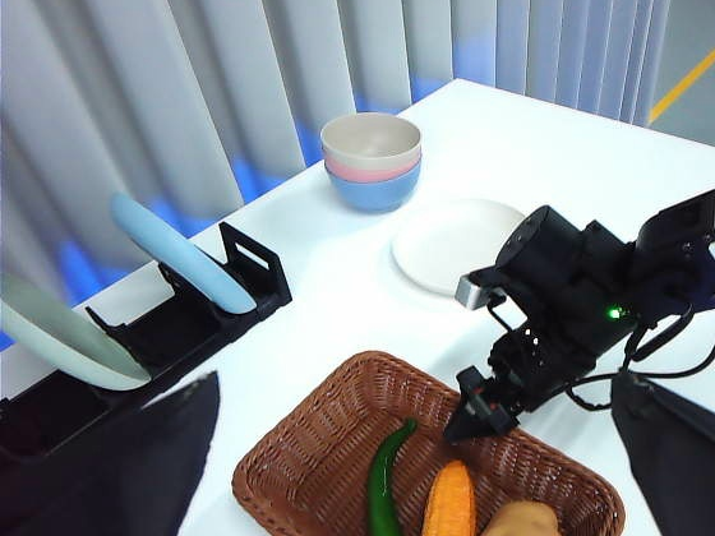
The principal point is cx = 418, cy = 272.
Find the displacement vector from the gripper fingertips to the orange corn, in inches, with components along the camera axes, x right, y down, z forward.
(1.0, 7.0, 13.4)
